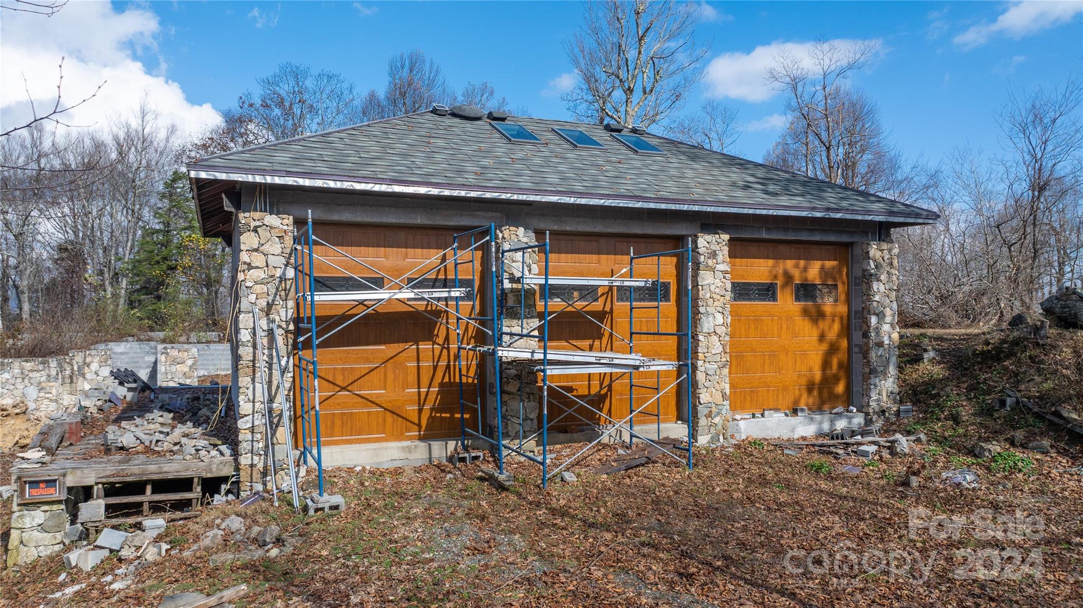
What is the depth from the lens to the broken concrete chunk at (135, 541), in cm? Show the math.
Edge pixels: (123, 541), (153, 538)
Real size across the line of sight ≈ 30.6 cm
Size in pixels = √((153 - 123)² + (541 - 538)²) = 30 px
Focal length ≈ 660 px
Depth = focal length · real size / size in pixels = 660 · 30.6 / 30 = 673.2 cm
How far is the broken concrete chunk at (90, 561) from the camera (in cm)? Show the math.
Edge pixels: (77, 557), (109, 554)
Real size across the line of sight ≈ 30.6 cm
Size in pixels = √((109 - 77)² + (557 - 554)²) = 32 px
Depth = focal length · real size / size in pixels = 660 · 30.6 / 32 = 631.1 cm
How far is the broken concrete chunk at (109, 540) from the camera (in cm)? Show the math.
Edge pixels: (94, 545), (128, 533)
Real size across the line of sight ≈ 35.6 cm
Size in pixels = √((128 - 94)² + (545 - 533)²) = 36 px
Depth = focal length · real size / size in pixels = 660 · 35.6 / 36 = 652.7 cm
